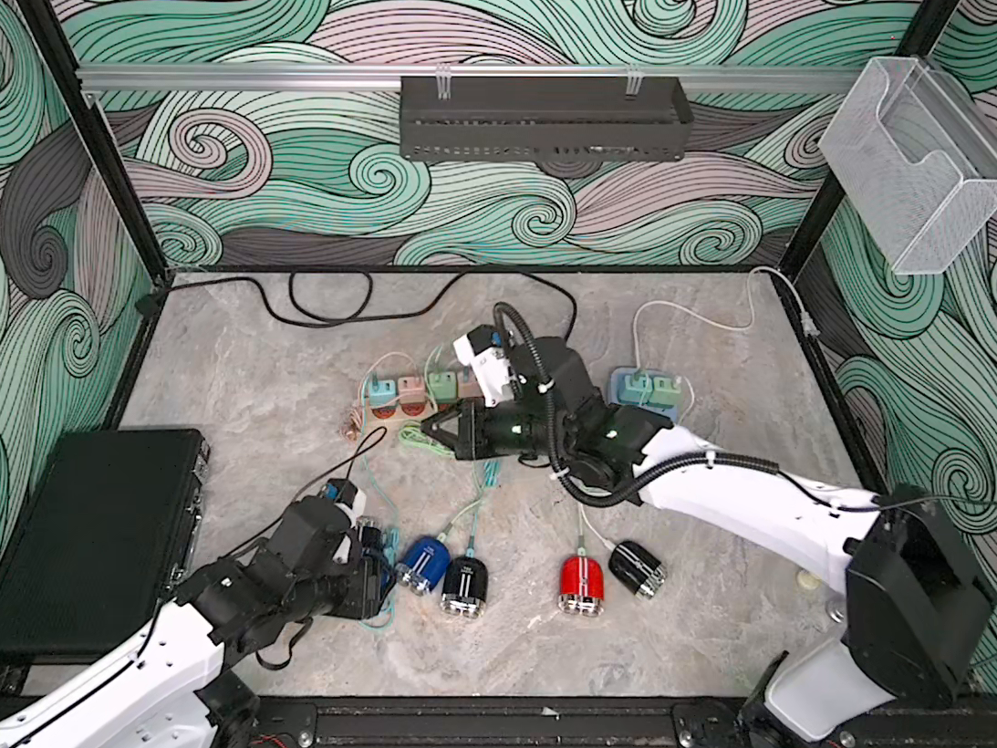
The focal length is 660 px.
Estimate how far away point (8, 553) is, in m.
0.841
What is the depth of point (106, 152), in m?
1.062
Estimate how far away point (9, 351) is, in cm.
86.4
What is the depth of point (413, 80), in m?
0.964
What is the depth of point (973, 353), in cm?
85.7
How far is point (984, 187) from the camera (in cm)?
78.4
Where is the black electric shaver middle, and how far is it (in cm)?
(466, 586), 83.5 cm
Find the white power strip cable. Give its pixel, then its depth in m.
(812, 327), 1.188 m
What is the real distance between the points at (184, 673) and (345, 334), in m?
0.668
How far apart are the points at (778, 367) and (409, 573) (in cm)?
69.4
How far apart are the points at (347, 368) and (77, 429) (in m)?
0.419
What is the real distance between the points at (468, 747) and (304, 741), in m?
0.185
